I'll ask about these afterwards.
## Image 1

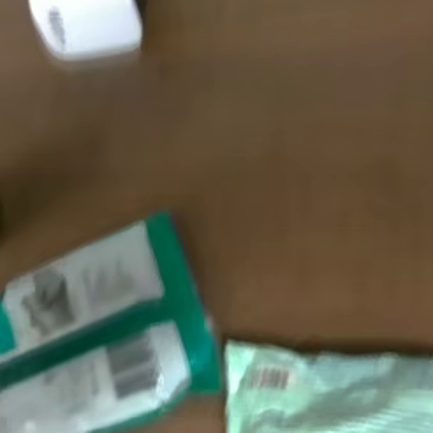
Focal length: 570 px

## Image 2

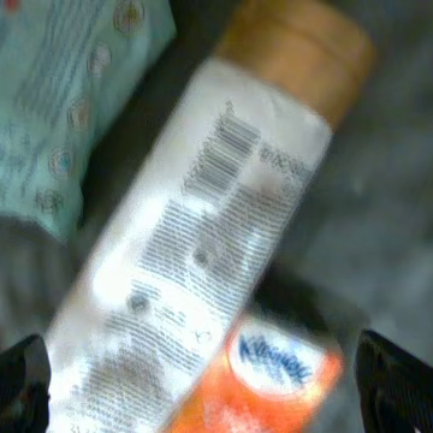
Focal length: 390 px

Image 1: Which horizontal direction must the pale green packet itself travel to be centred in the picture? left
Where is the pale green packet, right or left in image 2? left
